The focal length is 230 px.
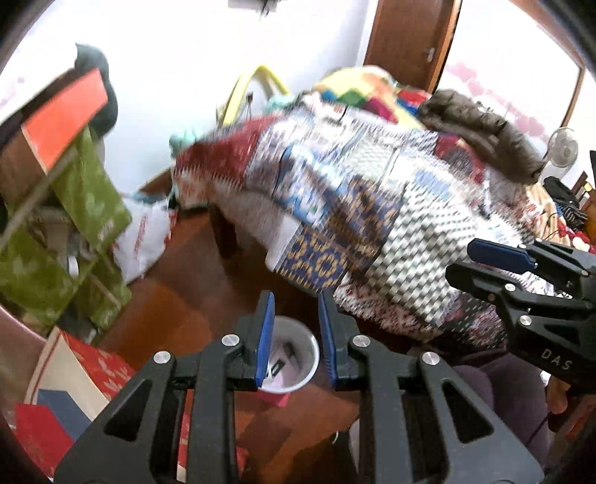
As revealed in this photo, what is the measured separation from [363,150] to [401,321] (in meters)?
0.41

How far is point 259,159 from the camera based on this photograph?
41.6cm

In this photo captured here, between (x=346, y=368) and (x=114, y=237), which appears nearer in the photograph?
(x=346, y=368)

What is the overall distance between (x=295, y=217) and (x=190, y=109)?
958 mm

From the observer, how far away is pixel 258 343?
0.254ft

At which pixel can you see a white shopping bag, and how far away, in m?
(143, 238), 0.688 m

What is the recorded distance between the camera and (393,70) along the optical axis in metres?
2.10

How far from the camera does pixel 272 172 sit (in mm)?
417

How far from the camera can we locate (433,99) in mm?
684

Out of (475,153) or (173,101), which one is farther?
(173,101)

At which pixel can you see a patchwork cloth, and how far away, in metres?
(391, 223), 0.397 metres

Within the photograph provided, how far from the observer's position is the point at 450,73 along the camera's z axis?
1.38 metres

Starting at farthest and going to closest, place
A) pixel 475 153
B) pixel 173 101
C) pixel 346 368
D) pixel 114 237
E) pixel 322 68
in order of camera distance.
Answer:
1. pixel 322 68
2. pixel 173 101
3. pixel 475 153
4. pixel 114 237
5. pixel 346 368

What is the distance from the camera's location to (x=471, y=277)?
0.11 metres

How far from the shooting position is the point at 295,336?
57.5 centimetres

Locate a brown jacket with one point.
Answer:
(484,134)

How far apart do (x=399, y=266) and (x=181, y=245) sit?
78.7 cm

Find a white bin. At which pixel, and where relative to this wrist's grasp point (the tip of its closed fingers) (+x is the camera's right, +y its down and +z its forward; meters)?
(311,367), offset (0.030, 0.257, 0.338)

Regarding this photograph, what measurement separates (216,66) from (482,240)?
1.28m

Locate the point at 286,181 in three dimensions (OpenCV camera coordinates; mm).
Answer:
(-22, -103, 397)

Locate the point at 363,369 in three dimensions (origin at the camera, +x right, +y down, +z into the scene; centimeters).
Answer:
(2.2, 4.4, 6.7)

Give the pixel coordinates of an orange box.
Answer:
(63, 115)
